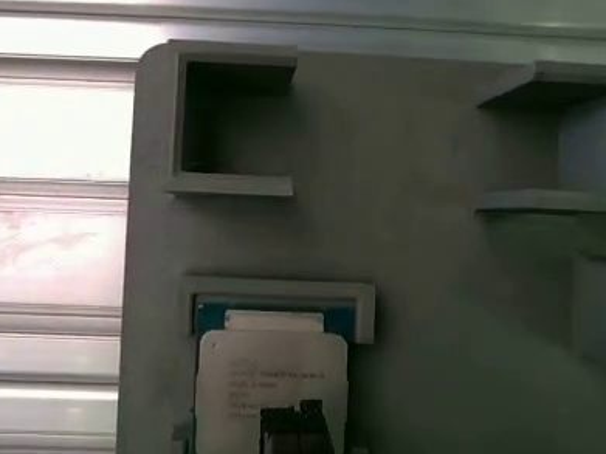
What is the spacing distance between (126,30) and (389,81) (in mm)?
87

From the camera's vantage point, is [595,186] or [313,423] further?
[595,186]

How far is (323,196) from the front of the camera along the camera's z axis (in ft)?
0.638

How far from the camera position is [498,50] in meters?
0.207

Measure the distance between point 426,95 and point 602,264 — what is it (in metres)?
0.075

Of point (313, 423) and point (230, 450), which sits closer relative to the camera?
point (313, 423)

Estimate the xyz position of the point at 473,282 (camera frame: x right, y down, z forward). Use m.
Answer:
(0.054, 0.017, 0.201)

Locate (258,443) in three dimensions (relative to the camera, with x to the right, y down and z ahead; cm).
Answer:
(-1.3, 6.1, 17.8)

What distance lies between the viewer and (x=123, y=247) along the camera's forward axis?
19.5 cm

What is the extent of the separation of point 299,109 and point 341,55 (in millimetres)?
22

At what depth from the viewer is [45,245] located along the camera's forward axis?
0.193 metres

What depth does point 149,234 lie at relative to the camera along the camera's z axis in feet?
0.620

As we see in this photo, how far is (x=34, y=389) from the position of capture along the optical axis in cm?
19.4

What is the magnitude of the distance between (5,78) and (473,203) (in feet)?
0.514

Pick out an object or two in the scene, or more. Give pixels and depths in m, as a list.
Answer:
- cpu [267, 375]: 0.179 m

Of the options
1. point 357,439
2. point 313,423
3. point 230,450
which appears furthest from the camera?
point 357,439

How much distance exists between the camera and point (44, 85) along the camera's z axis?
191 millimetres

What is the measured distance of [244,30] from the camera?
7.78 inches
